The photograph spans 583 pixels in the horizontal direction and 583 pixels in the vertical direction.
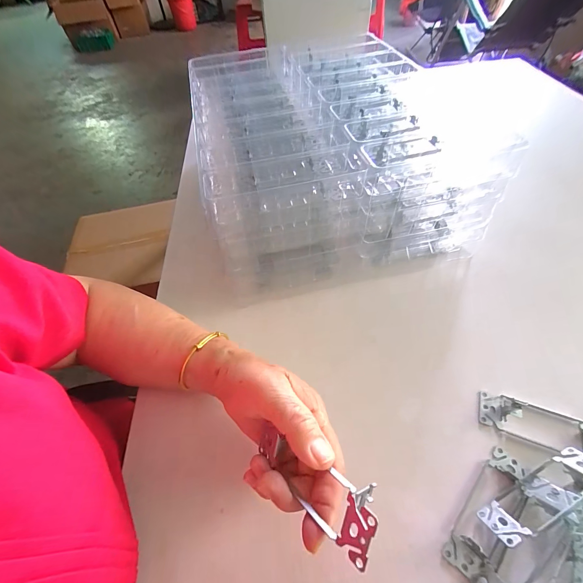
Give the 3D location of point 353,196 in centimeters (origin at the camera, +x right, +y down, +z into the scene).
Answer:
(6.7, -10.3, 31.3)

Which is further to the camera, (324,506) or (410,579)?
(410,579)

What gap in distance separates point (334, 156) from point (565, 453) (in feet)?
1.211

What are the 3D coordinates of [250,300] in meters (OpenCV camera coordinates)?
(-0.055, 0.012, 0.385)

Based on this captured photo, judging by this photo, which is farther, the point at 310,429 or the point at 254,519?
the point at 254,519

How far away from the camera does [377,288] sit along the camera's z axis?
0.383 meters

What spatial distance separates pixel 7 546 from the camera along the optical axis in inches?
5.92

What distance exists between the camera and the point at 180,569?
0.237m

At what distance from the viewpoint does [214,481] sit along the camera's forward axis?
274 millimetres

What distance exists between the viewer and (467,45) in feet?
6.033

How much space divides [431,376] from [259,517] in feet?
0.719

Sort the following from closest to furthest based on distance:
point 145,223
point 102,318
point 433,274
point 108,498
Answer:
point 108,498 < point 102,318 < point 433,274 < point 145,223

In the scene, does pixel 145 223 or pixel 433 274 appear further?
pixel 145 223

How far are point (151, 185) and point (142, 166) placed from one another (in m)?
0.256

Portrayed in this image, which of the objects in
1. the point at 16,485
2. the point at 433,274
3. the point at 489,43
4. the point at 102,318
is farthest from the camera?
the point at 489,43

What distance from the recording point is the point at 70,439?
0.200 metres

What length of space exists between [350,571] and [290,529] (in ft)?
0.181

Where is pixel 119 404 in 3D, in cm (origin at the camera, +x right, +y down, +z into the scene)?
(-23.2, 15.2, 39.2)

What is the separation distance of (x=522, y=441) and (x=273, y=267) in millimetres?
308

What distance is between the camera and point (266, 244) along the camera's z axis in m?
0.339

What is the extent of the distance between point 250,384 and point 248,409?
25 millimetres

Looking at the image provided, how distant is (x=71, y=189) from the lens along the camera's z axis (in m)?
1.787

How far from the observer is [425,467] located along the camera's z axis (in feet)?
0.880
